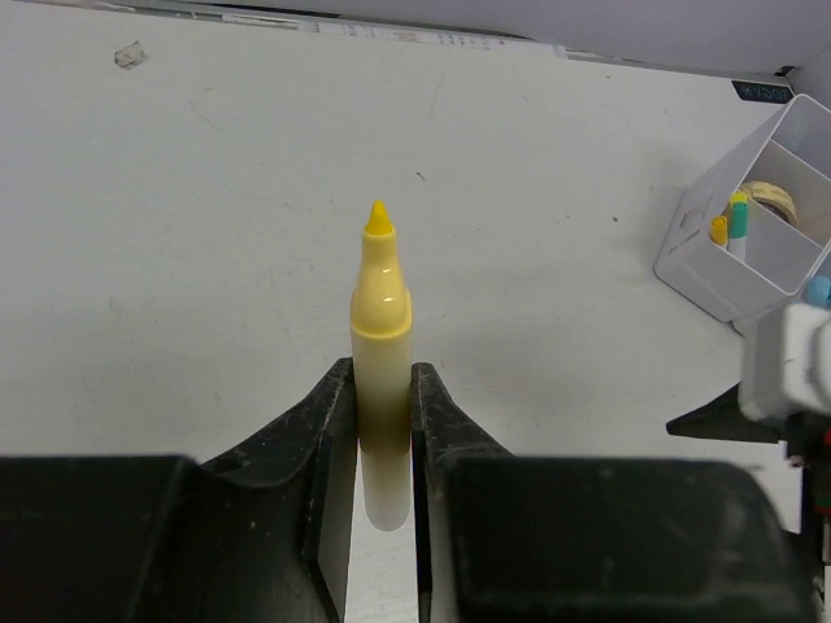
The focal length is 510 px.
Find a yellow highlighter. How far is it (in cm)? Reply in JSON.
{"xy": [382, 308], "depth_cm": 10.9}
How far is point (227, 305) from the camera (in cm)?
37.1
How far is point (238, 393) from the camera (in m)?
0.35
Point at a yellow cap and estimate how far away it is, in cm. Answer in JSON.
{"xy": [719, 223], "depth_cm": 42.0}
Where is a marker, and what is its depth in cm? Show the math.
Location: (736, 247)
Edges: (736, 257), (740, 192)
Size in the image = √((740 − 736)² + (257 − 192)²) = 65 px
True size ≈ 5.6 cm
Depth = focal length × true size ÷ size in the image = 510 × 5.6 ÷ 65 = 43.9 cm
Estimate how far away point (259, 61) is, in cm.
46.5
